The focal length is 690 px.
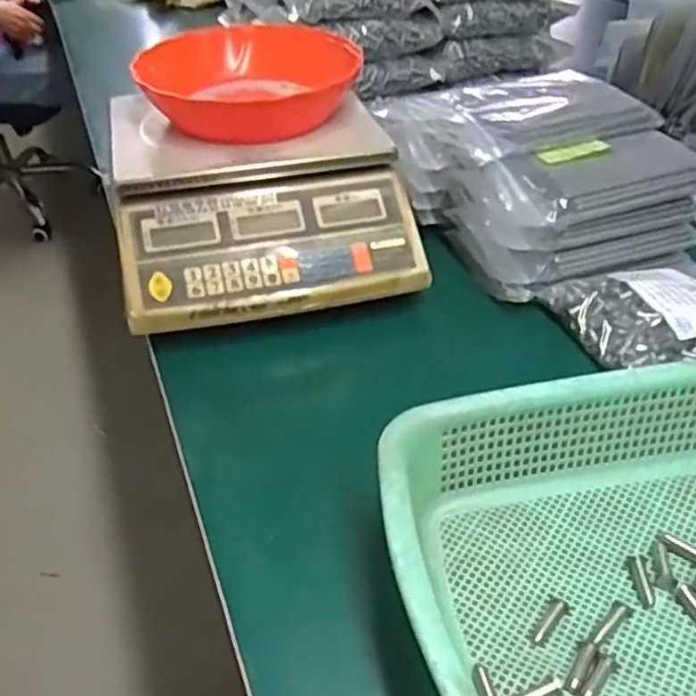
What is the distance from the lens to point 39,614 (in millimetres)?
1687

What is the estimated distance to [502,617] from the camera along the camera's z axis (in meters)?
0.383

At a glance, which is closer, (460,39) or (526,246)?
(526,246)

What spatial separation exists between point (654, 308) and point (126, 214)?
43.7cm

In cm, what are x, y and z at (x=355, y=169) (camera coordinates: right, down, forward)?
(0.6, -15.8, 63.4)

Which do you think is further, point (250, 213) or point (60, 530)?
point (60, 530)

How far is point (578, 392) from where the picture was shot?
42.2 centimetres

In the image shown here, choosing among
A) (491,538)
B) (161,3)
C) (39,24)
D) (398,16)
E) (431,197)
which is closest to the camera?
(491,538)

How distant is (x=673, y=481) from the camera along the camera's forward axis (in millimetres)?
452

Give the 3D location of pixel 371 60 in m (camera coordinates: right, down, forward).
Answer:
(0.029, -0.358, 0.901)

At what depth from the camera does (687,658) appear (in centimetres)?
36.6

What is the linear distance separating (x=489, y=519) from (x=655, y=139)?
416mm

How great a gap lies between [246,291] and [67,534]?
1600 millimetres

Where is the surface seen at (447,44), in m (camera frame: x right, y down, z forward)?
(0.125, -0.383, 0.915)

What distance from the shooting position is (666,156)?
0.618 meters

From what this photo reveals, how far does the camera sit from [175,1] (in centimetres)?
137.3

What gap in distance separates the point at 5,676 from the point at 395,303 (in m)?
1.565

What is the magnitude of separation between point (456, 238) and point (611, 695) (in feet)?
1.470

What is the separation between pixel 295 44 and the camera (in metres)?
0.712

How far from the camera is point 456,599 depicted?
0.389m

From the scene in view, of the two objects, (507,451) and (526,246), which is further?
(526,246)

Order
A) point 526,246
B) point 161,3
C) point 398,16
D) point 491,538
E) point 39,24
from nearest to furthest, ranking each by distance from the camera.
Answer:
1. point 491,538
2. point 526,246
3. point 398,16
4. point 161,3
5. point 39,24

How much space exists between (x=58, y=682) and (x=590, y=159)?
5.611 ft
